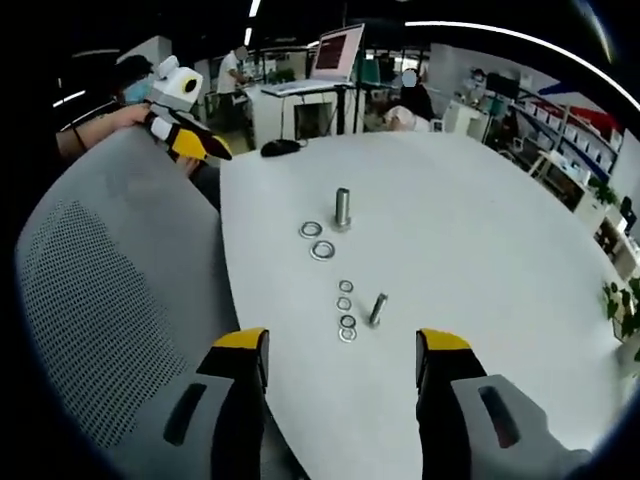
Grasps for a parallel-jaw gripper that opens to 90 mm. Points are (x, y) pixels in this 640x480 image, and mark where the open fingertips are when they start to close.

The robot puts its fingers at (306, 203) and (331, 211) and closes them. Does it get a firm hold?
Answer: No

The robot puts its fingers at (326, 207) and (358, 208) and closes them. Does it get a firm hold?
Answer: Yes

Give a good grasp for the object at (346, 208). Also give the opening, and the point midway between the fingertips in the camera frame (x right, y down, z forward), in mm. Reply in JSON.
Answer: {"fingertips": [[328, 210], [356, 206]], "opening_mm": 43, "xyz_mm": [15, -44, 310]}

